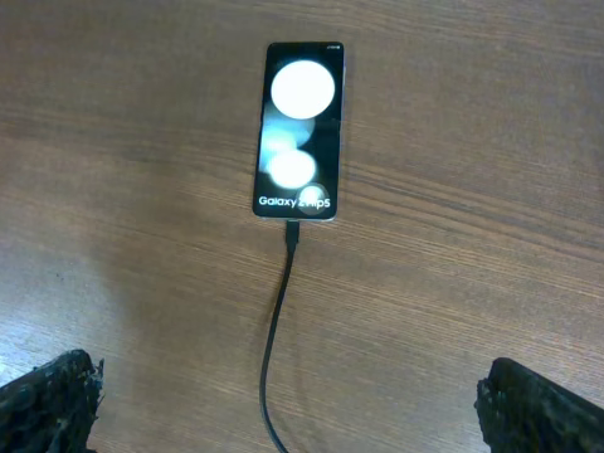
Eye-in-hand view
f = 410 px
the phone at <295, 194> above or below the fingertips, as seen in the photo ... Above.
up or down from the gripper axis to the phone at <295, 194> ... Down.
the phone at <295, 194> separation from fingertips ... 0.26 m.
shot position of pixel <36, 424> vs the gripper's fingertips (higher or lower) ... Lower.
